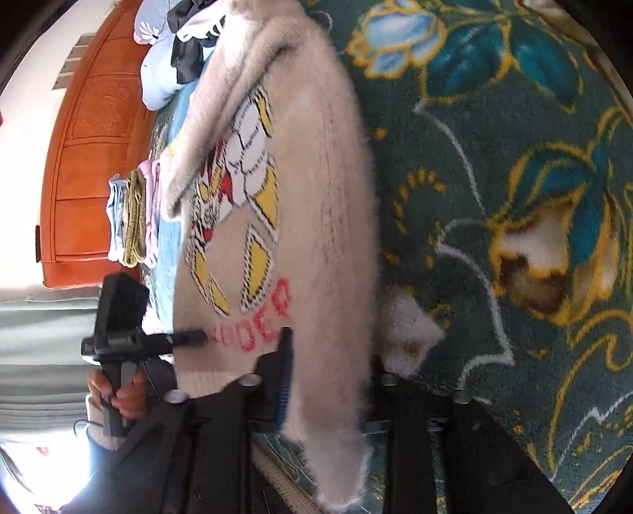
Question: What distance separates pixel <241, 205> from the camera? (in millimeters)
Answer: 175 millimeters

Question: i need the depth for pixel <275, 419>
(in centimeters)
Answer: 7.0 centimeters

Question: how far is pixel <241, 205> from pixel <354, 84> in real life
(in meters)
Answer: 0.119 meters

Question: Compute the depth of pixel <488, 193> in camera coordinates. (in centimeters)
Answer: 7.2 centimeters

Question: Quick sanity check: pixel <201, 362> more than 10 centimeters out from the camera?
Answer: Yes

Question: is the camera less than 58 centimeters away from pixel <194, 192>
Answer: Yes

